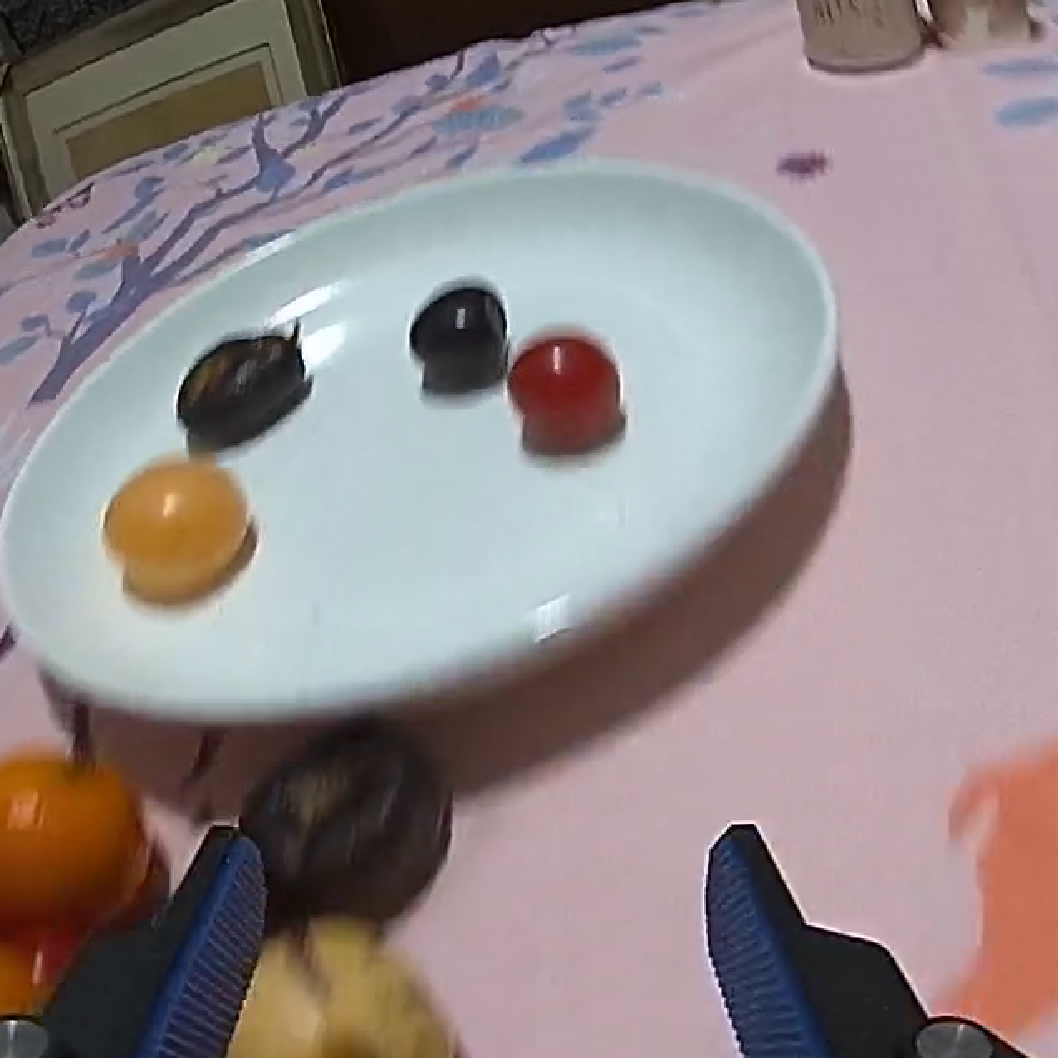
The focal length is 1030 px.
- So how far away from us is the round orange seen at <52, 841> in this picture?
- 19.8 cm
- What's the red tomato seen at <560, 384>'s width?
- 2.8 cm
